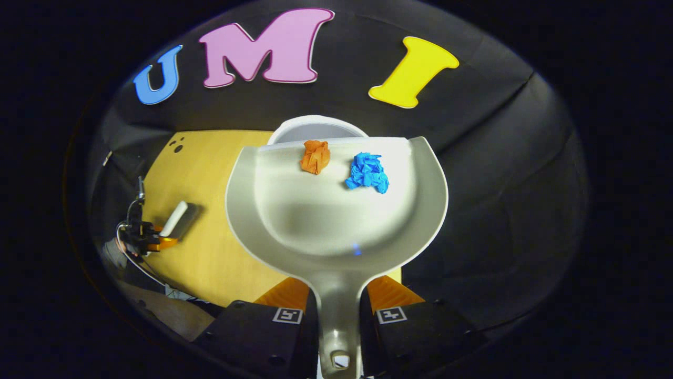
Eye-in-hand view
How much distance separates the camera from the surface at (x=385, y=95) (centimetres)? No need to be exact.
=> approximately 39 cm
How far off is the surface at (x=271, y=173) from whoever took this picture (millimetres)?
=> approximately 172 mm
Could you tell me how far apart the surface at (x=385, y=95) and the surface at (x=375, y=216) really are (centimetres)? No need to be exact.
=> approximately 43 cm
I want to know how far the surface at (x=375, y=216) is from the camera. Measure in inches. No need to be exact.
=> approximately 6 in
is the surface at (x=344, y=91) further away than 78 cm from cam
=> no
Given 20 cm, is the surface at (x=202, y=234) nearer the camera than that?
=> no
